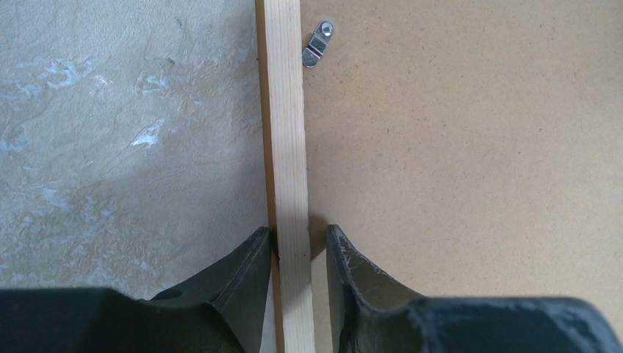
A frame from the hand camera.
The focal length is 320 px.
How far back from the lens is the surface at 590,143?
8.4 inches
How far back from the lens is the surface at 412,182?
6.9 inches
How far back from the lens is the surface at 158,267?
5.5 inches
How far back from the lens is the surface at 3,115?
4.6 inches
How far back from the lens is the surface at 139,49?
5.0 inches
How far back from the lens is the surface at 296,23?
5.2 inches
